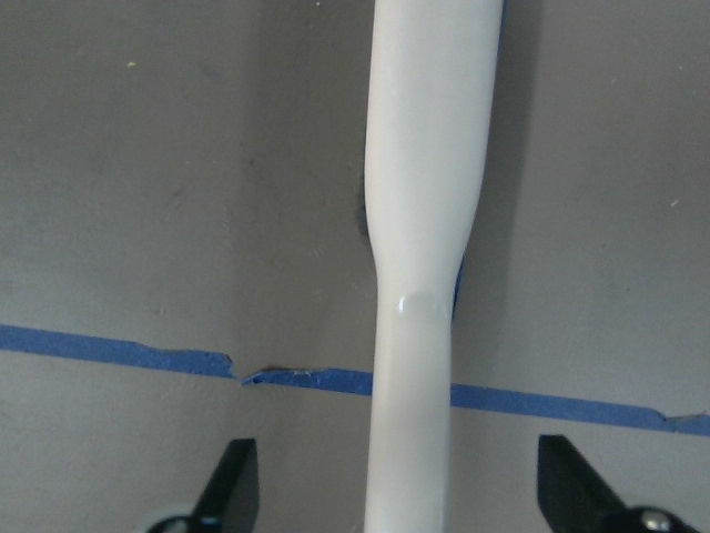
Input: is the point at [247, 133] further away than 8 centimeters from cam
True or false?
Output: True
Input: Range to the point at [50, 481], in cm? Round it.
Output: Maybe 21 centimeters.
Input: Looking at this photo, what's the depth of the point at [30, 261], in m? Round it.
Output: 0.20 meters or so.
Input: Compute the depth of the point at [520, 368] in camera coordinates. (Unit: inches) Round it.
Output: The point at [520, 368] sits about 9 inches away.
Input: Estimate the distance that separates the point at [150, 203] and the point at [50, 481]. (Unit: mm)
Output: It comes to 121 millimeters.
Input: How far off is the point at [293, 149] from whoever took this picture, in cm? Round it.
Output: About 20 centimeters.
